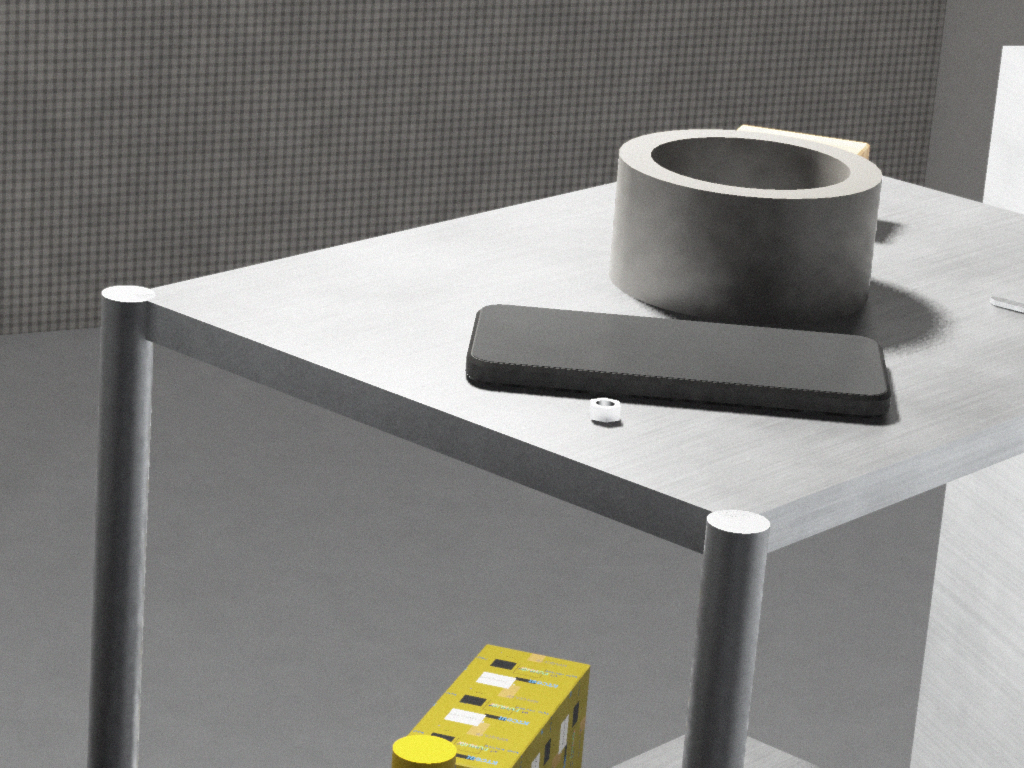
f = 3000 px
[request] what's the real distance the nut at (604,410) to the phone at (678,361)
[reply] 5.3 cm
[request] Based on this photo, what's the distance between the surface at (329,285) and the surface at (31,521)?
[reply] 320.1 cm
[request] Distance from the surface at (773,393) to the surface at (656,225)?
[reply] 12.1 cm
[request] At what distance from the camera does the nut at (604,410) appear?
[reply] 98.9 cm
